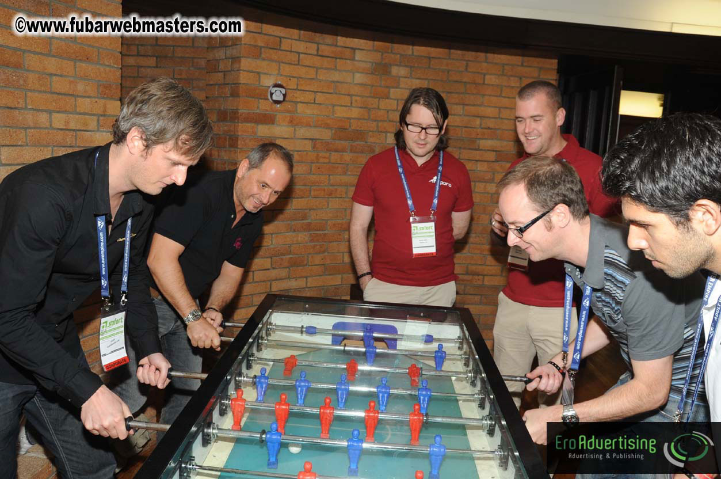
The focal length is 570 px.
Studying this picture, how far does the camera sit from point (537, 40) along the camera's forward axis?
427 centimetres

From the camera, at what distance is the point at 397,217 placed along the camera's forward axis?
10.5 ft

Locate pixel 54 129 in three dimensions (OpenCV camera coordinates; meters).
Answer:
(-1.37, -0.49, 2.55)

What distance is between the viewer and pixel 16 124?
2373 millimetres

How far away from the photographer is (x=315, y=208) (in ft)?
14.3

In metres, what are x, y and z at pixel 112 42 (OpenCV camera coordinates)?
(-1.20, -0.95, 2.75)

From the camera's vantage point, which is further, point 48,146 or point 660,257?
point 48,146

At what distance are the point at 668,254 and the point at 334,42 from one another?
3.32m

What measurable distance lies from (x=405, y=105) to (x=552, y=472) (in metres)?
2.17

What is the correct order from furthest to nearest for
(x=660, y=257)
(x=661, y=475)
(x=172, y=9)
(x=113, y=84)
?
(x=172, y=9)
(x=113, y=84)
(x=661, y=475)
(x=660, y=257)

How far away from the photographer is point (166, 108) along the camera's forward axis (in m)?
1.75

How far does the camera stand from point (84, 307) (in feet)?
9.16

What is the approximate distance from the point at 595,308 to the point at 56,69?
2.44 m

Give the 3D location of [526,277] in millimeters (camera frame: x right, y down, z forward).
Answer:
(874, 198, 2990)

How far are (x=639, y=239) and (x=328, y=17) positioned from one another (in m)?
2.92

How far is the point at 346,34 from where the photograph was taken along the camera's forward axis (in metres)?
4.24

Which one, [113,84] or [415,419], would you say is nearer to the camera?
[415,419]

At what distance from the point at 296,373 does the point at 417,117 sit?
5.54 feet

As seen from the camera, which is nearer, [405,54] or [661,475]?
[661,475]

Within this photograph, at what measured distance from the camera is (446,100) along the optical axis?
455 centimetres

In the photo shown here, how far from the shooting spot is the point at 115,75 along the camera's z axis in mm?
2816

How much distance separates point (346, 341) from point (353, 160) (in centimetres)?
233

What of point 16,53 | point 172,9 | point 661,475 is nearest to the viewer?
point 661,475
